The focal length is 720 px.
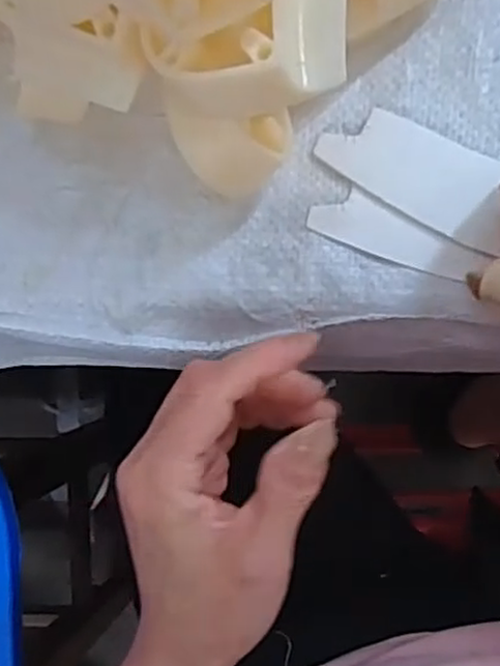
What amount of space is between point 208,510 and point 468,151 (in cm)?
16.8

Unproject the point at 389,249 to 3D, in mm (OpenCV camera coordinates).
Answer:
(56, -32, 290)

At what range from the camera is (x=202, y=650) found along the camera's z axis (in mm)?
232

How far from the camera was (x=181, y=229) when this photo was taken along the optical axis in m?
0.30

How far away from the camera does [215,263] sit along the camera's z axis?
0.978 ft

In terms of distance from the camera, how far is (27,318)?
30.7 centimetres

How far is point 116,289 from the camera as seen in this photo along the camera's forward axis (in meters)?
0.30

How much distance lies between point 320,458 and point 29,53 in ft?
0.55

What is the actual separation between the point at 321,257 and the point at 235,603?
0.14 meters

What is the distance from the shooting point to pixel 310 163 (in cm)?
29.6

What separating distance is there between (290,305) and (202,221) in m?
0.05

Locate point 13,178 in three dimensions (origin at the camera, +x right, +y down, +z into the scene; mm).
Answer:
(-96, -61, 314)

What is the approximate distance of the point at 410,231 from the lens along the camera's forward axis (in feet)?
0.94

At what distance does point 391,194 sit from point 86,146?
124 millimetres

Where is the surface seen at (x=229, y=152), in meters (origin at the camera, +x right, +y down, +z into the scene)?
(-0.006, -0.060, 0.260)

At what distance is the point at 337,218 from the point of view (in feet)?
0.96

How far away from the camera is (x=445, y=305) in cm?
28.8
